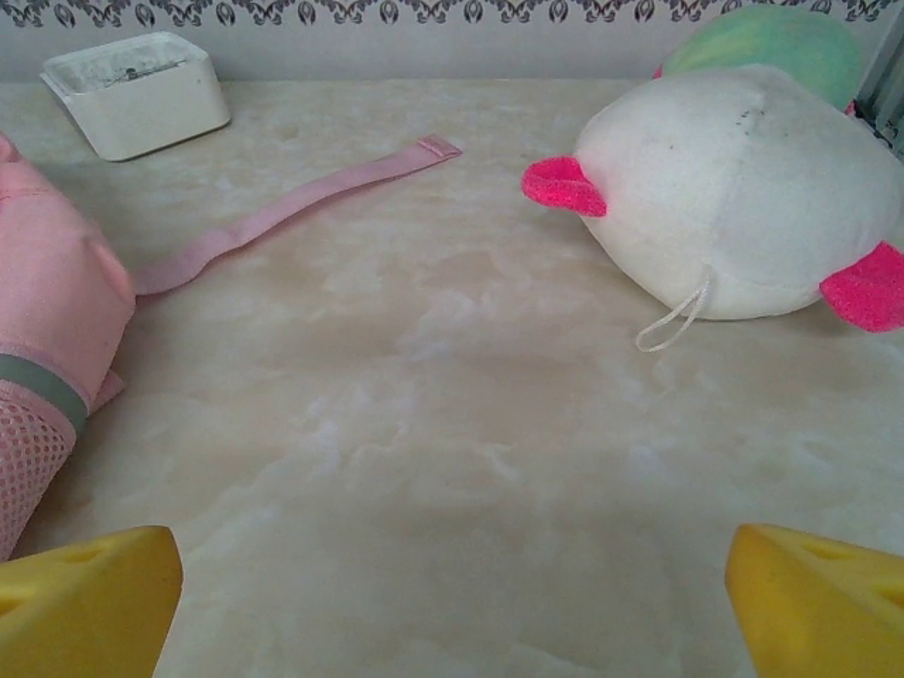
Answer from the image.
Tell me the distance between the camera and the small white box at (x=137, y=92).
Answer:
32.8 centimetres.
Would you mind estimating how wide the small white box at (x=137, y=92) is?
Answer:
8.6 centimetres.
